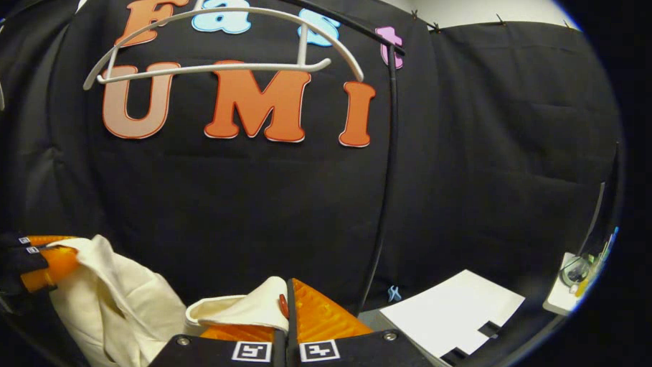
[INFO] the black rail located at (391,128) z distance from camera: 51.5 cm
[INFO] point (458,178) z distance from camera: 113.6 cm
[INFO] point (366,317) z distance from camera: 111.0 cm
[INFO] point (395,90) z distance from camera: 49.1 cm
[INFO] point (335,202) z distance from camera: 96.3 cm
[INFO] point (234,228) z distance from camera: 80.0 cm
